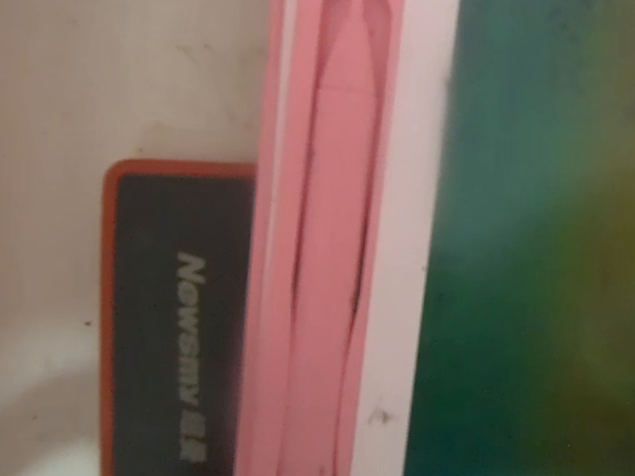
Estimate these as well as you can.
point <323, 403> observed depth:
10.1 centimetres
which farther point <9, 96> vs point <345, 30>:
point <9, 96>
point <88, 172> camera range:
11.9 centimetres
point <16, 201> observed depth:
12.1 centimetres
distance camera to point <69, 350>:
12.3 centimetres
